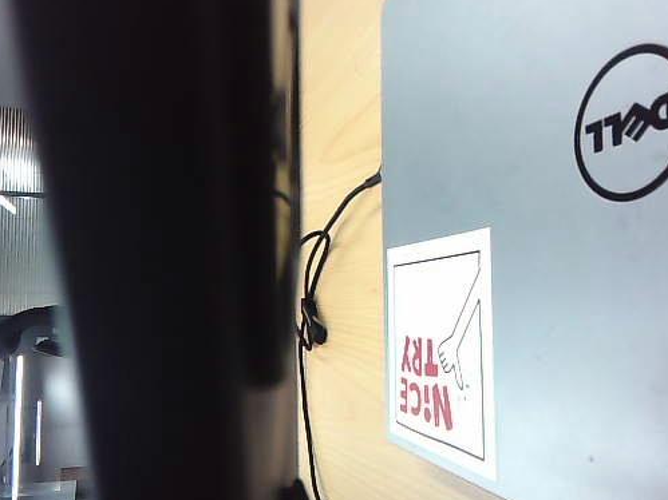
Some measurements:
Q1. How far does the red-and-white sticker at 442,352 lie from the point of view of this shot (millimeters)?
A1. Depth: 250 millimeters.

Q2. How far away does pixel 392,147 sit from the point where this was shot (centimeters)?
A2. Pixel 392,147 sits about 30.4 centimeters away.

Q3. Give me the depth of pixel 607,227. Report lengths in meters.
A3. Maybe 0.169 meters.

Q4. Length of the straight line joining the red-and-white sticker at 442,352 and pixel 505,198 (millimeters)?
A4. I'd say 72 millimeters.

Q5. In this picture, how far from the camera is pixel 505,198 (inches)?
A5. Estimated at 8.4 inches.

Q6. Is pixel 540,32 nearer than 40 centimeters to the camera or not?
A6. yes

